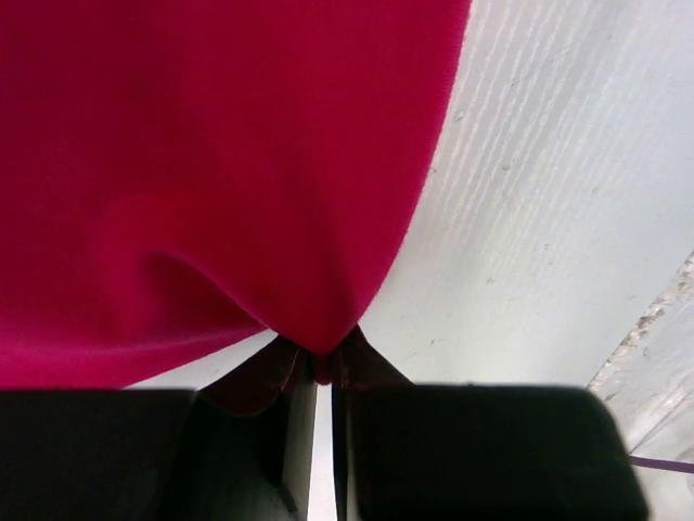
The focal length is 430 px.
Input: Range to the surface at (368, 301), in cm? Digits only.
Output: 14.1
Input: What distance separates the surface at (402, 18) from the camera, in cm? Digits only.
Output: 9.6
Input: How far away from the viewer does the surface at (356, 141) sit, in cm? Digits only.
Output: 11.2
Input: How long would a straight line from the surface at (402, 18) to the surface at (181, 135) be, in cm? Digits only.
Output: 5.8
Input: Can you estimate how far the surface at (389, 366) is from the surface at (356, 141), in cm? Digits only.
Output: 5.9
